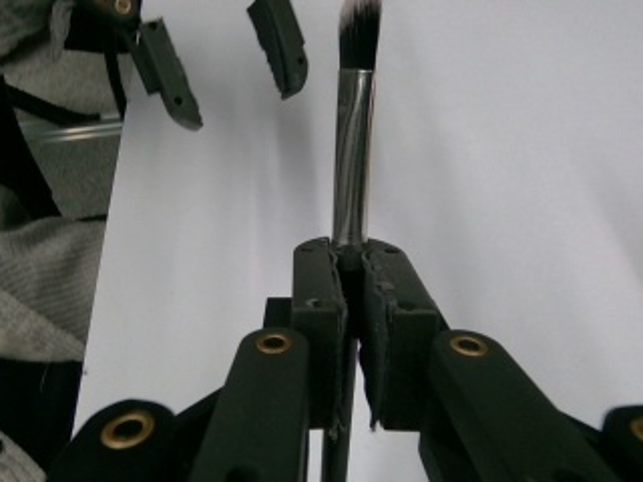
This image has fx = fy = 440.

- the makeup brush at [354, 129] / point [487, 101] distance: 24.2 centimeters
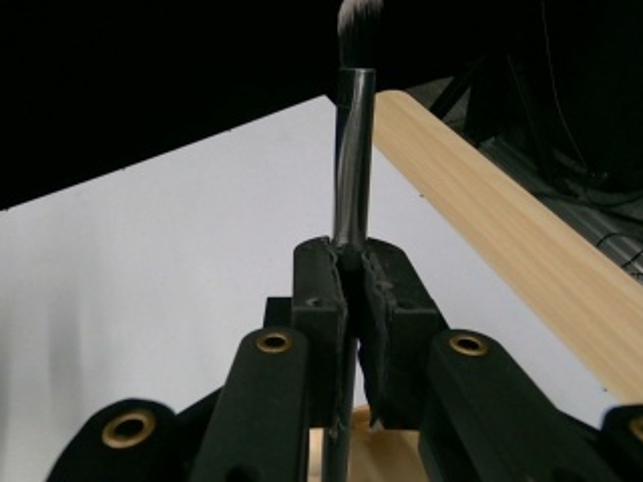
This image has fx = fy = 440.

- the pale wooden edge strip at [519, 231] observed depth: 38.9 centimeters
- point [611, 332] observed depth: 32.3 centimeters
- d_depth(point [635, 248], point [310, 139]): 70.5 centimeters
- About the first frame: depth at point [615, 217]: 24.8 centimeters
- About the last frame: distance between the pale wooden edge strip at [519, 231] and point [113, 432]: 39.0 centimeters
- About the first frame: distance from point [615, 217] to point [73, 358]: 36.0 centimeters
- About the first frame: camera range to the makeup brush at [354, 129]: 9.4 centimeters
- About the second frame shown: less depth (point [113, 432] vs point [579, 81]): point [113, 432]
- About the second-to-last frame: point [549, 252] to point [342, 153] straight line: 18.6 centimeters
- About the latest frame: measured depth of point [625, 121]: 113.6 centimeters
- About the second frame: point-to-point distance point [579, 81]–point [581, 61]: 5.2 centimeters
